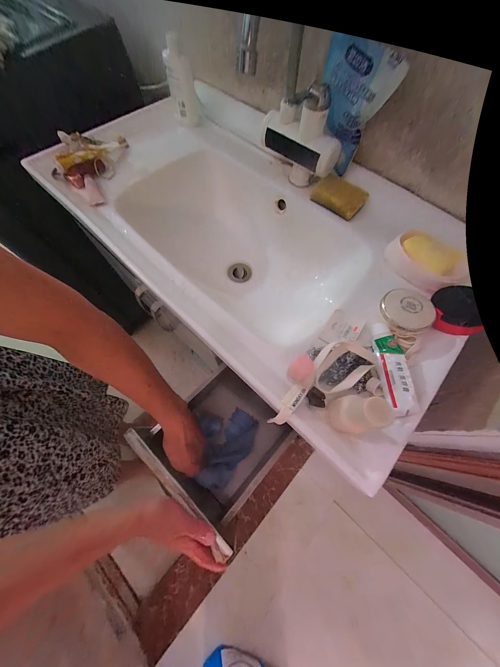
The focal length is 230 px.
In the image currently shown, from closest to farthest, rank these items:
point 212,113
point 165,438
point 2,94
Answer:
point 165,438, point 2,94, point 212,113

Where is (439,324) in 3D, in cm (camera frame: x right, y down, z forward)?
(27.5, -1.4, 32.8)

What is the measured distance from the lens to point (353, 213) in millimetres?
446

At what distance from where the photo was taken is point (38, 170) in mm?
396

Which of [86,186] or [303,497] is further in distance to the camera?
[303,497]

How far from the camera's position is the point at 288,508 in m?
0.883

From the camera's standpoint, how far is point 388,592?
0.761 m

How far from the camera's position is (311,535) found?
840 mm

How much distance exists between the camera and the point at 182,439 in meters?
0.363

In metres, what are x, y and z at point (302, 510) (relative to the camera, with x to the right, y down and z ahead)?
(0.205, 0.692, 0.880)

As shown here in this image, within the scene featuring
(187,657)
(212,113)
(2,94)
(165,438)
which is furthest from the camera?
(187,657)

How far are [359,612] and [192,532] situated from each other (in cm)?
91.1

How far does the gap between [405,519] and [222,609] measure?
0.714 meters

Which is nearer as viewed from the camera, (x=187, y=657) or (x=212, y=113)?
(x=212, y=113)

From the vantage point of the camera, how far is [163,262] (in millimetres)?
374

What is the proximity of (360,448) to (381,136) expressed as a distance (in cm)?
53.3

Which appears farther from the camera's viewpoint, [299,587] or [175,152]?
[299,587]

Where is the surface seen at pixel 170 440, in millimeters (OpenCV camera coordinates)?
(-124, 169, 354)

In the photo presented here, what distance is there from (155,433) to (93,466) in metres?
0.328

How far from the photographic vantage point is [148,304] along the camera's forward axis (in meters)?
0.576

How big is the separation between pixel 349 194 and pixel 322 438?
1.440 feet

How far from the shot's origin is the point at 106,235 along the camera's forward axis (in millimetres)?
361

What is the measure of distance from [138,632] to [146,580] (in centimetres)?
19.7
